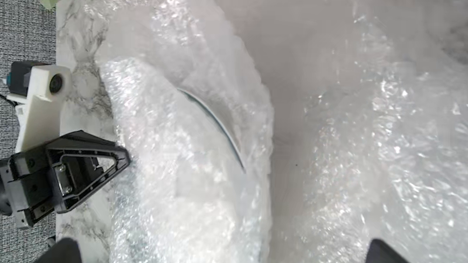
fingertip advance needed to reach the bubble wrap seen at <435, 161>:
7.9 cm
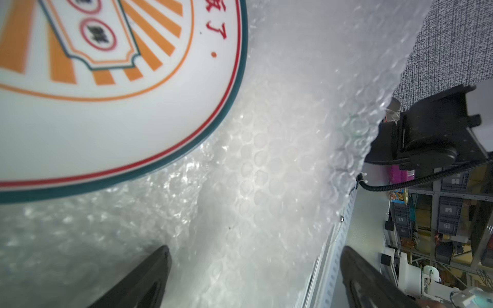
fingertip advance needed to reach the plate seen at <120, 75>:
1.9 cm
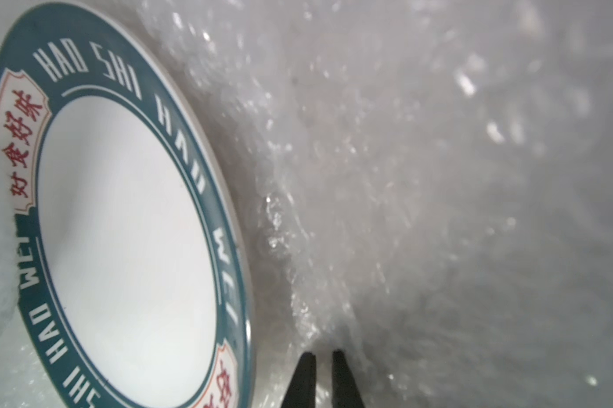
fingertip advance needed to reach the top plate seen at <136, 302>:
4.0 cm
